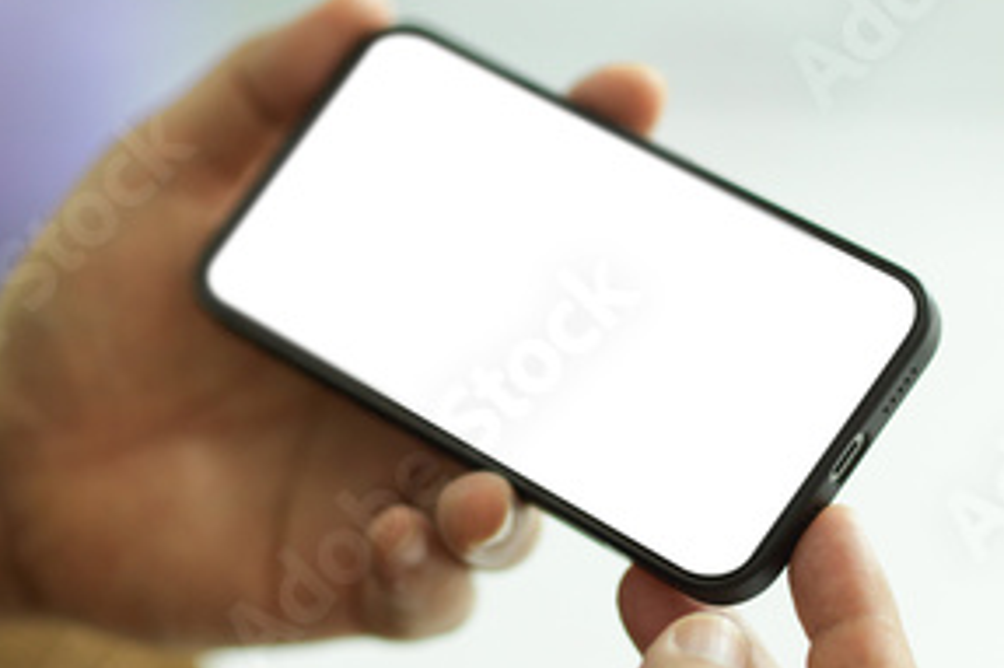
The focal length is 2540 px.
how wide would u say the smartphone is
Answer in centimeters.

roughly 7.5 cm

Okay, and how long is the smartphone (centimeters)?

roughly 13.8 cm

